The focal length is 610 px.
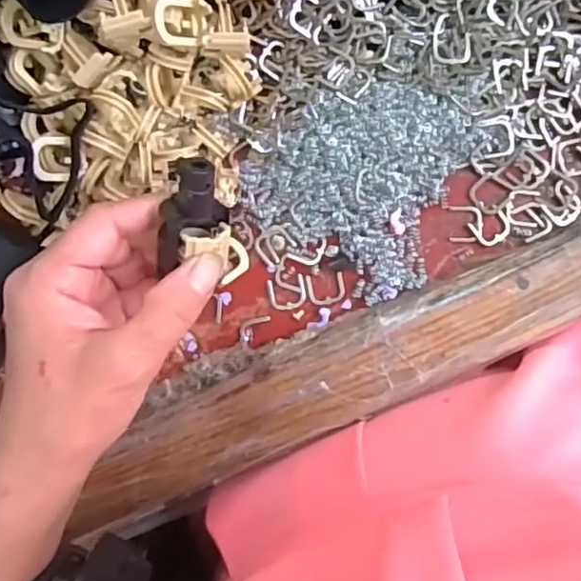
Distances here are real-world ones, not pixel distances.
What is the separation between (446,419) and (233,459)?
4.19 inches

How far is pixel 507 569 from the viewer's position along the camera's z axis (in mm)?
168

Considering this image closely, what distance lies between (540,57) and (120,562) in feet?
1.00

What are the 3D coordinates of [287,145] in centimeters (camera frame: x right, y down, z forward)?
(0.0, -7.4, 29.9)

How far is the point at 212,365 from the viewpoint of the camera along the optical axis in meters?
0.32

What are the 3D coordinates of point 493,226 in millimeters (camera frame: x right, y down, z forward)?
(106, -34, 304)

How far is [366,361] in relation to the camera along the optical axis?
30.3cm

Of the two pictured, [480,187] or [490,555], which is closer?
[490,555]

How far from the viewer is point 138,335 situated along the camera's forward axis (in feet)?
0.73

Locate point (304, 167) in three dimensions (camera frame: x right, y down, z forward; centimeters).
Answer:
(0.8, -6.3, 30.0)

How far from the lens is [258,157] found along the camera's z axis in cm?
31.2

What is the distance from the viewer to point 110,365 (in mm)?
222

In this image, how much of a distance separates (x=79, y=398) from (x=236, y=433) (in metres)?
0.10

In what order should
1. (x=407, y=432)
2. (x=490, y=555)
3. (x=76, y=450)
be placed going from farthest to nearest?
(x=407, y=432) → (x=76, y=450) → (x=490, y=555)

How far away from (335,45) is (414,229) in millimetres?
102

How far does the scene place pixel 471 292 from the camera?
29.5 cm

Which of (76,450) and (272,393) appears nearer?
(76,450)

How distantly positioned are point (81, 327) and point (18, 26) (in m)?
0.15

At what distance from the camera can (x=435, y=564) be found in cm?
17.0

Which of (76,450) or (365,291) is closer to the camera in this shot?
(76,450)

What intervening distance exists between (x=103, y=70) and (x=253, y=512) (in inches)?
8.61

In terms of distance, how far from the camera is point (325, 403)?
30.6cm

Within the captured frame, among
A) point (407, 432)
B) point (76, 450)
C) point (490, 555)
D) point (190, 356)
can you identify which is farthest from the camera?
point (190, 356)
